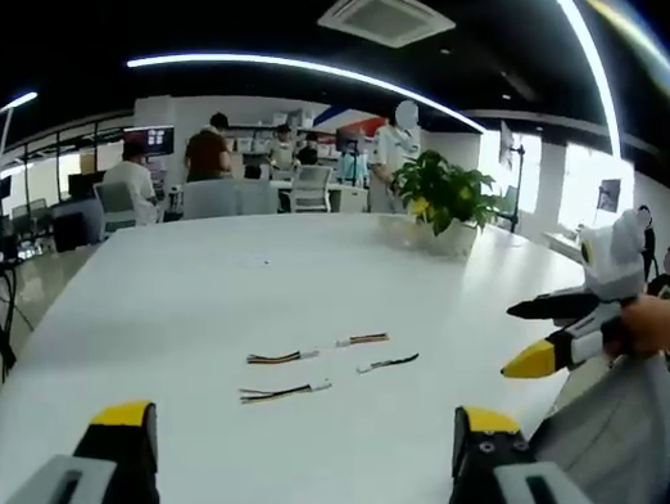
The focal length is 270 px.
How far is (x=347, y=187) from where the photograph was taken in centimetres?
369.9

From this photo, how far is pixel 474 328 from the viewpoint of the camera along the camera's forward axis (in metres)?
0.420

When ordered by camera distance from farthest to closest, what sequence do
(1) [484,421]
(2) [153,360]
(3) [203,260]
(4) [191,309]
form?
(3) [203,260]
(4) [191,309]
(2) [153,360]
(1) [484,421]

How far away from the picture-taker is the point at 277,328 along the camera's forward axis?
0.374 m

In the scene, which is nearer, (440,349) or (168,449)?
(168,449)

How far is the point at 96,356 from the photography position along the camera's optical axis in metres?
0.236

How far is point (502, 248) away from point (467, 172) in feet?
1.813

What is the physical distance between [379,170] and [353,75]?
11.995 ft

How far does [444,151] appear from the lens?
619.6 cm

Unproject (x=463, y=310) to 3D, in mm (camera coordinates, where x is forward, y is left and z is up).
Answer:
(483, -257, -108)

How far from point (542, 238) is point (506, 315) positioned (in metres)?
5.218

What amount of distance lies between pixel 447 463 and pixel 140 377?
345mm

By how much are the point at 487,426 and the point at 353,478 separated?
0.520ft

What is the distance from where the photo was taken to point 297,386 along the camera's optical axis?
27.0 centimetres

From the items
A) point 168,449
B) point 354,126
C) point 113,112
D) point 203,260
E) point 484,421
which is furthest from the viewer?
point 354,126

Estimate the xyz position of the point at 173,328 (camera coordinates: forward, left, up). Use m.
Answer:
(0.334, 0.235, -0.108)

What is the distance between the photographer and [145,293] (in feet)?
1.363

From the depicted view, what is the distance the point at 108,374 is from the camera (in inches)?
8.49

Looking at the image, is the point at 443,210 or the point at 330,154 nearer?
the point at 443,210

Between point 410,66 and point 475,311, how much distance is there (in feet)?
15.810

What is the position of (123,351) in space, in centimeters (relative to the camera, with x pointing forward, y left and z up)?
(26.3, 28.2, -12.6)

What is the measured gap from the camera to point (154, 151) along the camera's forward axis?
258.9 cm

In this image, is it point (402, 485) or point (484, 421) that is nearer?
point (484, 421)
